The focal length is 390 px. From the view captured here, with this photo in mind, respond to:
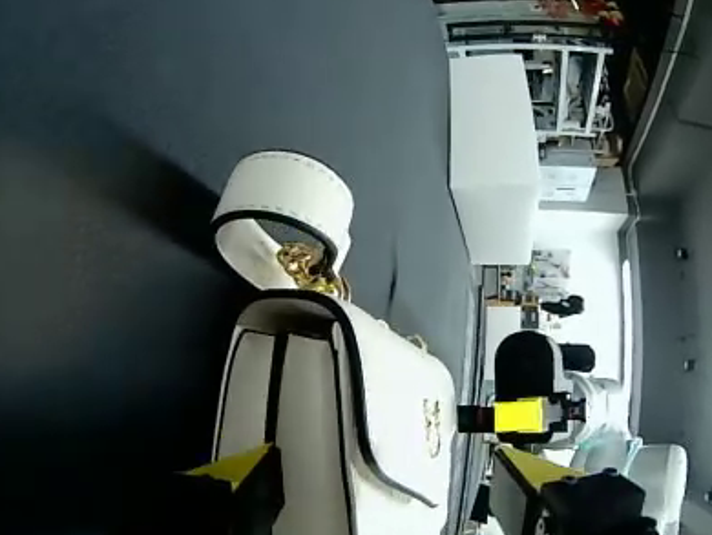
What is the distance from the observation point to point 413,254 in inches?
15.38

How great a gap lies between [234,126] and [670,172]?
5.00m

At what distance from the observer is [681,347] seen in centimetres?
337.2

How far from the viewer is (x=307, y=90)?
19.3cm

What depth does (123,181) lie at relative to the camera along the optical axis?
94 millimetres

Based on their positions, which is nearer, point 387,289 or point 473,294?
point 387,289

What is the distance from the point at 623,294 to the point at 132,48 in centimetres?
590.4

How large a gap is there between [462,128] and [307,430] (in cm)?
63.5

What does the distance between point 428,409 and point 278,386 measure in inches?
3.84

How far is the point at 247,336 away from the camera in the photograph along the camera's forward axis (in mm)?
132

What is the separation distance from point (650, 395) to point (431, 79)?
5330 millimetres

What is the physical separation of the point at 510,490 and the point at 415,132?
1.287ft

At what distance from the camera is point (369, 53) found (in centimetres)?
28.4

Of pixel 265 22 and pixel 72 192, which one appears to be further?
pixel 265 22

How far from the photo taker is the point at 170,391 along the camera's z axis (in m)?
0.11

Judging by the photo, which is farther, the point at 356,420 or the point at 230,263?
the point at 230,263

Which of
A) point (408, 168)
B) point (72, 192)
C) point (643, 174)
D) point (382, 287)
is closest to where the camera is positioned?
point (72, 192)

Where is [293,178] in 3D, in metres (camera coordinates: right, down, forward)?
(-0.017, -0.024, 0.101)

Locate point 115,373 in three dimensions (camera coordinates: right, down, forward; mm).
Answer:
(-67, 27, 89)

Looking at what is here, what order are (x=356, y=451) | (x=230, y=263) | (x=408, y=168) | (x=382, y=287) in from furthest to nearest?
(x=408, y=168)
(x=382, y=287)
(x=230, y=263)
(x=356, y=451)

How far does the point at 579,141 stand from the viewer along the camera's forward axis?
374.8cm

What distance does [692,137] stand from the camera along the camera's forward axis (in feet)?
8.82

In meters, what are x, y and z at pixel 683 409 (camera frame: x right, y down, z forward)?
(3.891, 1.554, 3.122)
